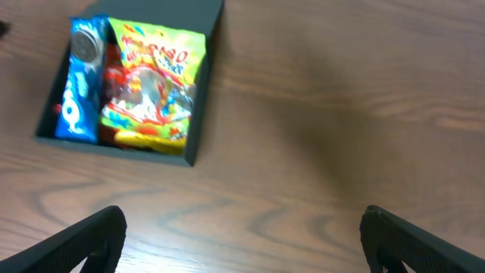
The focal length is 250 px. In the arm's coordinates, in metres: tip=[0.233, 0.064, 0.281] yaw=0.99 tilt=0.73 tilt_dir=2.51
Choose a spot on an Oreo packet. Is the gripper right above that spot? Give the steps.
Oreo packet: pixel (76, 128)
Where the gripper would land: (231, 214)
Offset right in the picture ≈ -0.201 m
Offset up in the picture ≈ 0.104 m
Picture right, in the arm's axes = (cos(yaw), sin(yaw)) = (cos(0.99), sin(0.99)) = (0.549, 0.836)
Picture up, in the arm's axes = (-sin(yaw), cos(yaw)) = (-0.836, 0.549)
Move = offset right × picture right + offset up × picture up = -0.201 × (0.549, 0.836) + 0.104 × (-0.836, 0.549) = (-0.197, -0.111) m
New position = tip + move = (0.233, 0.064) + (-0.197, -0.111) = (0.036, -0.047) m
Length of the move = √((-0.197)² + (-0.111)²) = 0.226 m
Lined up (within 0.02 m)? 0.226 ≥ 0.02, so no
